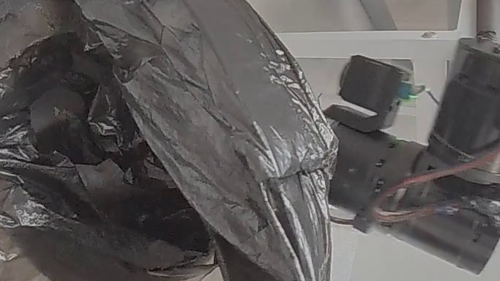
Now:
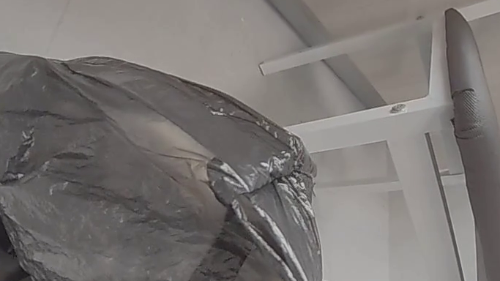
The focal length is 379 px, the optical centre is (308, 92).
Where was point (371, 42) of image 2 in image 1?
out of view
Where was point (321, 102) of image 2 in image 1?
[340, 18]
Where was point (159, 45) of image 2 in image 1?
out of view
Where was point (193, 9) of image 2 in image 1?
out of view
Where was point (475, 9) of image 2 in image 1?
out of view
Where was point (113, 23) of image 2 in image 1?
out of view
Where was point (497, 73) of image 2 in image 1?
out of view
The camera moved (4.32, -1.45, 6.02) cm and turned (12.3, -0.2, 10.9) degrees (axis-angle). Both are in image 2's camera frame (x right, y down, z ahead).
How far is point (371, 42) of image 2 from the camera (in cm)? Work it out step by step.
Same point in image 1: out of view, so can't triangulate
Depth by eye ≈ 70.1 cm
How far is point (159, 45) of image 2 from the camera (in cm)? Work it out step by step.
Same point in image 1: out of view, so can't triangulate
Depth by eye ≈ 58.2 cm
